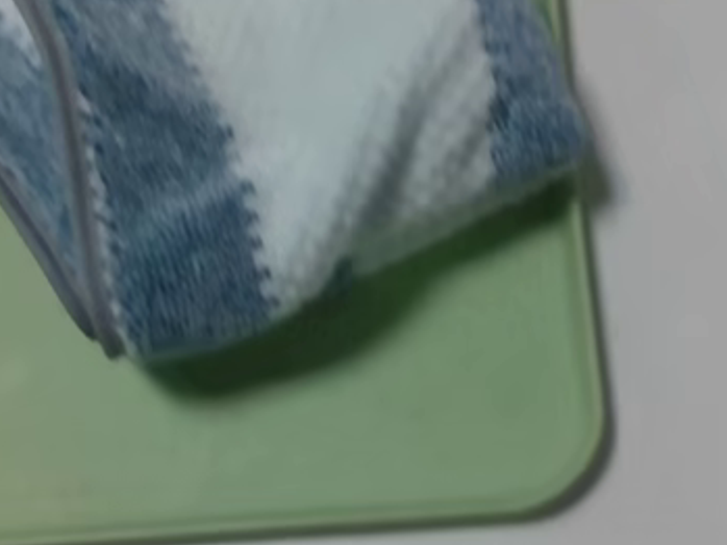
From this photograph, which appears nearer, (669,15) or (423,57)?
(423,57)

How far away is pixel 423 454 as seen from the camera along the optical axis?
1.372ft

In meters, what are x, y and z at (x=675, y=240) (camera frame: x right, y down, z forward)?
(0.108, -0.011, 0.437)

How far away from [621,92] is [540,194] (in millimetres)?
49

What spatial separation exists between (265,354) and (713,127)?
17.7 centimetres

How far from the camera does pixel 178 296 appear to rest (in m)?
0.378

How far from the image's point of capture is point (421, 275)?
43.8 centimetres

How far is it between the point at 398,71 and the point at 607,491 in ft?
0.498

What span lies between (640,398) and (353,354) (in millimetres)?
97

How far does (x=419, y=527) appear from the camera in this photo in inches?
16.20

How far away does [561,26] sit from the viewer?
1.516 feet

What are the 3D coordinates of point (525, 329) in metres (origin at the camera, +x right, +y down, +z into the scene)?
(0.055, 0.020, 0.429)

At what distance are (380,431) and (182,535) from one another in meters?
0.073

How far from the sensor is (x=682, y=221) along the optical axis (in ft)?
1.440

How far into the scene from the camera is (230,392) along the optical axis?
16.89 inches

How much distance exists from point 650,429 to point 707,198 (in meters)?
0.085

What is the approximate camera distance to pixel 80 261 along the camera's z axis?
0.380 meters

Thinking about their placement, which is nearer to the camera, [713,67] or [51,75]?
[51,75]

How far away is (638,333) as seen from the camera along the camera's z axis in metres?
0.427

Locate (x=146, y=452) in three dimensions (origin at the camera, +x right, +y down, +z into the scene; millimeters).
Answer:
(-73, 61, 424)
